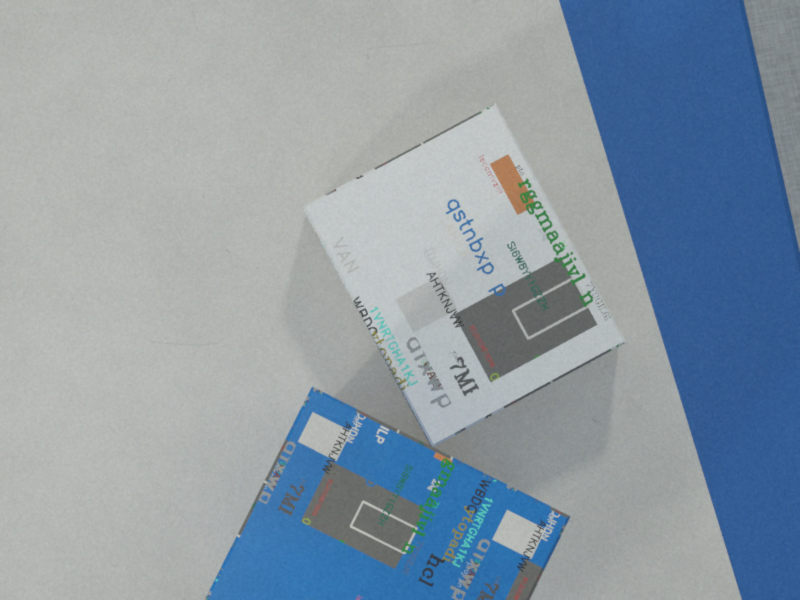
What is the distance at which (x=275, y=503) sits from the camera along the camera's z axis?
21.66 inches

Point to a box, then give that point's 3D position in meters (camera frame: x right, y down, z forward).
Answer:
(463, 275), at (0.020, -0.008, 0.725)

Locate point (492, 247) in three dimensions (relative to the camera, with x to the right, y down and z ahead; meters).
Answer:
(0.030, -0.017, 0.725)

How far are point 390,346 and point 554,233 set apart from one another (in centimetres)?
6.4

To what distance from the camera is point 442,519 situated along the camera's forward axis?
550mm

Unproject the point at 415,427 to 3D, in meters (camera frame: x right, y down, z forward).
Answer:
(0.005, 0.042, 0.748)

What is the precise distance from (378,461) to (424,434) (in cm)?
19.4

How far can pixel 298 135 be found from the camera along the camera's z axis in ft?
2.472

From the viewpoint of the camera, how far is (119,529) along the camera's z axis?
2.446 ft

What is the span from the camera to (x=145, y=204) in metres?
0.752

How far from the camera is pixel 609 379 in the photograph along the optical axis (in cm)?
74.9

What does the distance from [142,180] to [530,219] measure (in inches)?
5.15

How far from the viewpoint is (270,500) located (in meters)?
0.550

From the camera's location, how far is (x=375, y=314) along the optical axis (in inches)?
28.50

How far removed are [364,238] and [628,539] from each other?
0.133 meters
